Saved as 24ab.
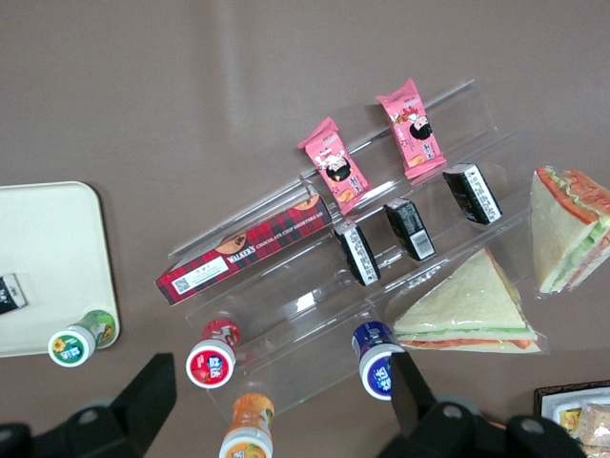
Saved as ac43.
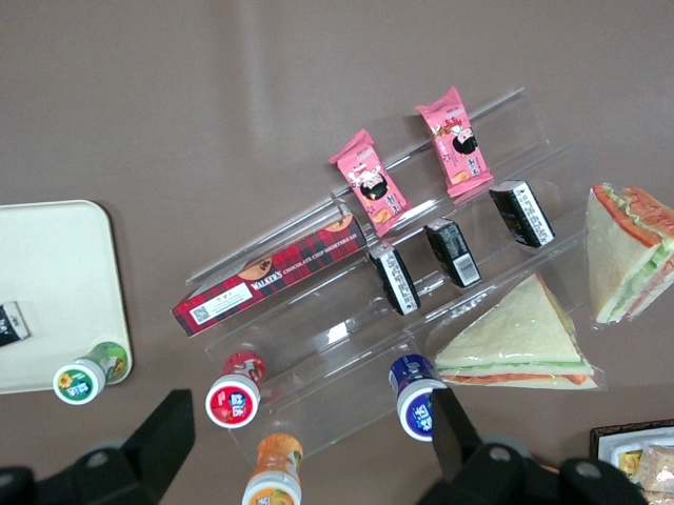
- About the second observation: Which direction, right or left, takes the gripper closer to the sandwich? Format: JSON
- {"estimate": "right"}
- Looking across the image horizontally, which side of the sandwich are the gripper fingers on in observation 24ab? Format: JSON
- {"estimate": "left"}
